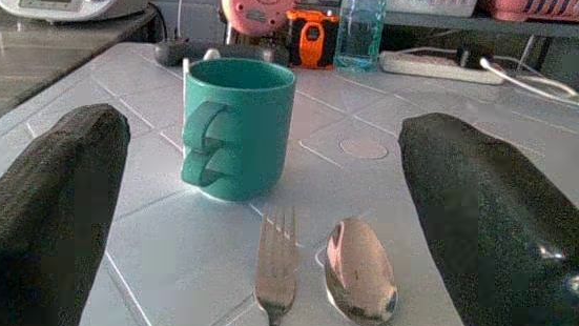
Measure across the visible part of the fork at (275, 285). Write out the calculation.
Physical size ≈ 2.2 cm
Edges: (256, 284), (295, 287)
Size in the image = √((295 - 256)² + (287 - 284)²) = 39 px
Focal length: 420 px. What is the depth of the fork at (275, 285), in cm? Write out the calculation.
Depth = focal length × physical size / size in the image = 420 × 2.2 / 39 = 23.7 cm
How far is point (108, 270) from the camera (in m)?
0.241
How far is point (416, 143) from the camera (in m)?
0.094
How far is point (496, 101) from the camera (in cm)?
57.7
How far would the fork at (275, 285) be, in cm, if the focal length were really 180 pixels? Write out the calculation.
Depth = focal length × physical size / size in the image = 180 × 2.2 / 39 = 10.2 cm
